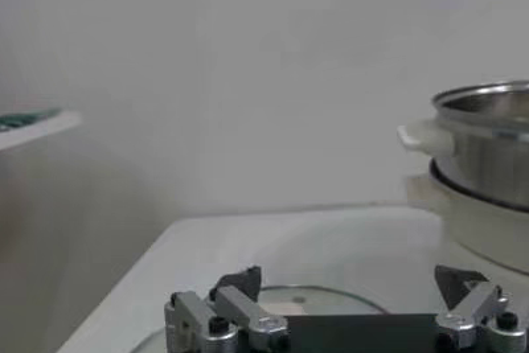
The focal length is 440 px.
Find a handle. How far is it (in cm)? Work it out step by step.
Location: (423, 138)
Opposite edges: (401, 141), (452, 136)
Apparent size = √((452 − 401)² + (141 − 136)²) = 51 px
True size ≈ 4.6 cm
Depth = focal length × true size ÷ apparent size = 440 × 4.6 ÷ 51 = 39.7 cm
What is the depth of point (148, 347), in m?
0.433
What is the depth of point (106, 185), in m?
0.772
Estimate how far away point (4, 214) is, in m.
0.791
